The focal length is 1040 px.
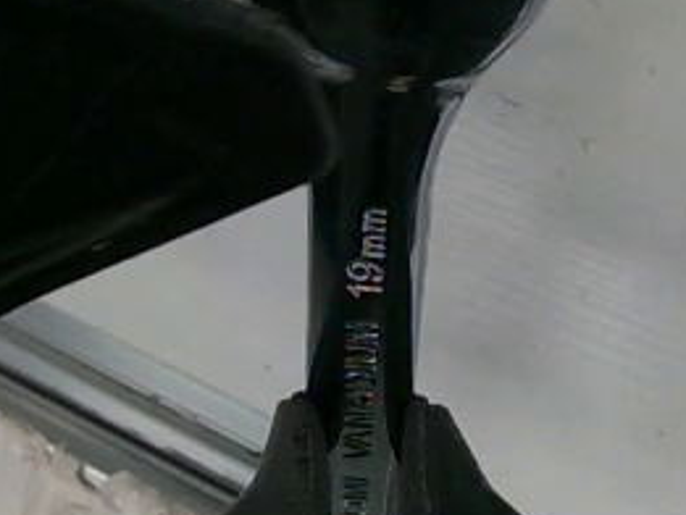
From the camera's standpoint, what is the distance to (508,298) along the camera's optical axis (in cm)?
28.2

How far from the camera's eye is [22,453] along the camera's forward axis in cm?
34.1

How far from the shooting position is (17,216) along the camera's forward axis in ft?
0.28

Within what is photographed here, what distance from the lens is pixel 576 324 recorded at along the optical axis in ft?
0.91

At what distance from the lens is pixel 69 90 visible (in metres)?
0.08

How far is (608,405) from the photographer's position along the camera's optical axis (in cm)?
28.0

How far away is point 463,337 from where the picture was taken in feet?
0.95

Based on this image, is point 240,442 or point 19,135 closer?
point 19,135

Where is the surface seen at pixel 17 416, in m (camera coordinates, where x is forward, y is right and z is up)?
(0.339, -0.106, -0.052)

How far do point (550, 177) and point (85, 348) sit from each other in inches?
6.18

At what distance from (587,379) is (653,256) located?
3.9cm

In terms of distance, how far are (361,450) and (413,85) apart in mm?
50

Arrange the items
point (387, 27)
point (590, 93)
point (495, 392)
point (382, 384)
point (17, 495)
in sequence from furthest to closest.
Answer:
point (17, 495) > point (495, 392) > point (590, 93) > point (382, 384) > point (387, 27)

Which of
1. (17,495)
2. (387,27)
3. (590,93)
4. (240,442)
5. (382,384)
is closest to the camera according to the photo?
(387,27)

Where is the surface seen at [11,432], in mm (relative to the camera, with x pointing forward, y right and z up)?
(341, -108, -57)

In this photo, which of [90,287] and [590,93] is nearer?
[590,93]

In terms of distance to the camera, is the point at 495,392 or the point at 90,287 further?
the point at 90,287

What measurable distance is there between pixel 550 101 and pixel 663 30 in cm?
3.3

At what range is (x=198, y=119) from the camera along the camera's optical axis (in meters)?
0.08

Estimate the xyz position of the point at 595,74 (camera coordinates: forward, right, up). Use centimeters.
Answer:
(26.1, 6.4, 4.6)

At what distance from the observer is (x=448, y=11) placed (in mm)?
113

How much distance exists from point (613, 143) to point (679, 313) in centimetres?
4.8

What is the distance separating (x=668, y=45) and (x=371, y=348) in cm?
15.4
